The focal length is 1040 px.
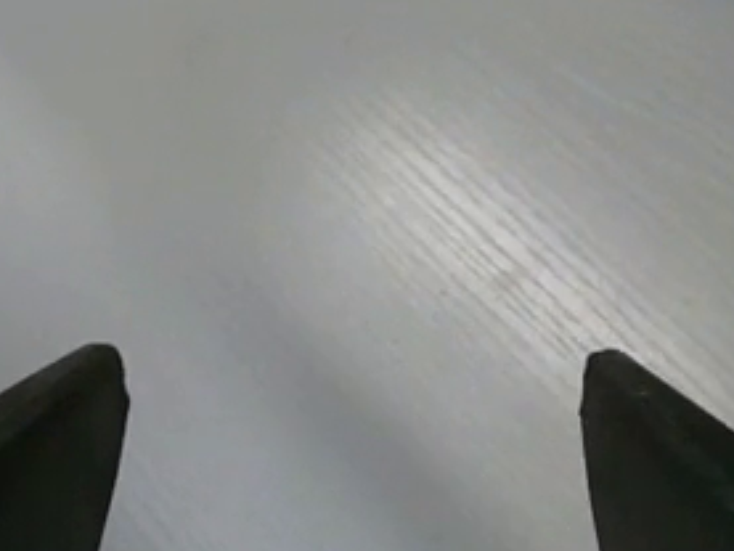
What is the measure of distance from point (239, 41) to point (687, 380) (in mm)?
178

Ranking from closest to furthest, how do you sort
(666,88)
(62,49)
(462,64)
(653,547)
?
(653,547), (666,88), (462,64), (62,49)

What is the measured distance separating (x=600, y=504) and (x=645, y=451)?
0.03 metres

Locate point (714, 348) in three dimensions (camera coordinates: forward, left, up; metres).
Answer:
(0.263, -0.088, -0.018)

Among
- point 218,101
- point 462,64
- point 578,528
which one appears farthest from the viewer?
point 218,101

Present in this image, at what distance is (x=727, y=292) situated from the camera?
26.5 cm

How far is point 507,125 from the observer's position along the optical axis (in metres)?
0.30

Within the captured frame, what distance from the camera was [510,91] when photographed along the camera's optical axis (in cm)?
30.1

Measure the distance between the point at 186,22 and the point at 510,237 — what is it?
0.454 ft

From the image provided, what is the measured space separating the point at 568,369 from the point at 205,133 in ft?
0.46

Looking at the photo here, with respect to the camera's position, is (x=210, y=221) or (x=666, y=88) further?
(x=210, y=221)

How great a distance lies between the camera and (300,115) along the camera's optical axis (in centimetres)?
32.4

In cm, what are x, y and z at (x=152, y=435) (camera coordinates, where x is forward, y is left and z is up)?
(31.2, 6.4, -4.7)

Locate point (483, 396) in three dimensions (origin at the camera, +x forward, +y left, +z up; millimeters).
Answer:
(281, -31, -32)

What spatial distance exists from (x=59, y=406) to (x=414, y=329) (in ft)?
0.58

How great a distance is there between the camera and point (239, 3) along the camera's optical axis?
0.34 meters

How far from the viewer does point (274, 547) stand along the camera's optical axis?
290mm

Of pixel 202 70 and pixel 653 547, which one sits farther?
pixel 202 70

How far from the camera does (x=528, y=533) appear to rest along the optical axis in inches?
10.51

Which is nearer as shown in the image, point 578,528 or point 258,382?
point 578,528

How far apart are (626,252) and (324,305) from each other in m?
0.09

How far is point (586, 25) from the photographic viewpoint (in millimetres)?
298

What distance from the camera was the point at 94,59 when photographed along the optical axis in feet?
1.18
